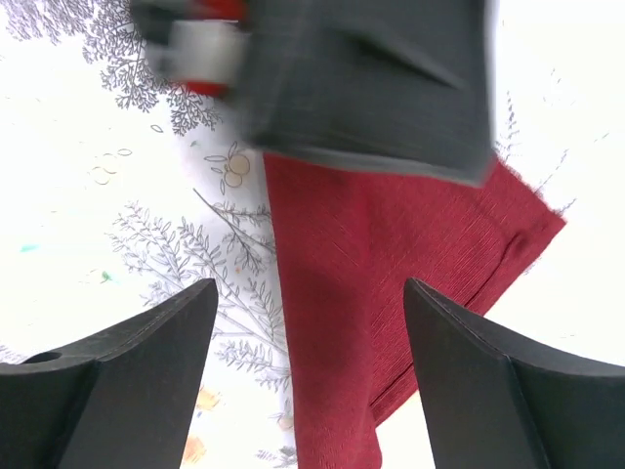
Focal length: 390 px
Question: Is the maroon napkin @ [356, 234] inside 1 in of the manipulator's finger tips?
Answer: no

